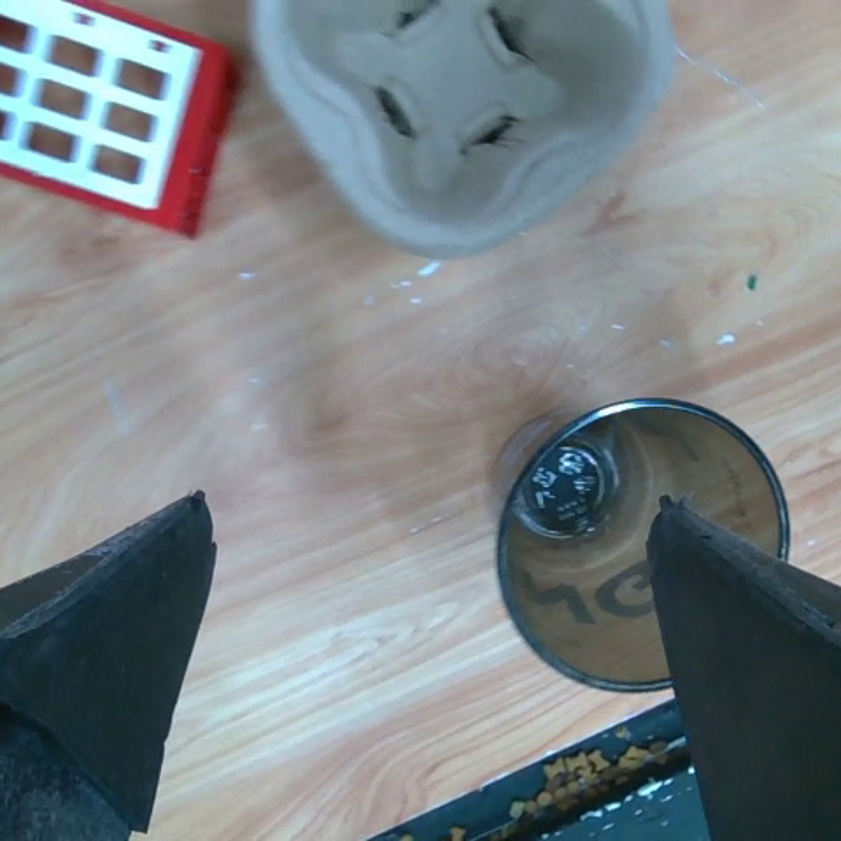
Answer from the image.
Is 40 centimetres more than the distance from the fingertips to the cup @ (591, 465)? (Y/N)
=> Y.
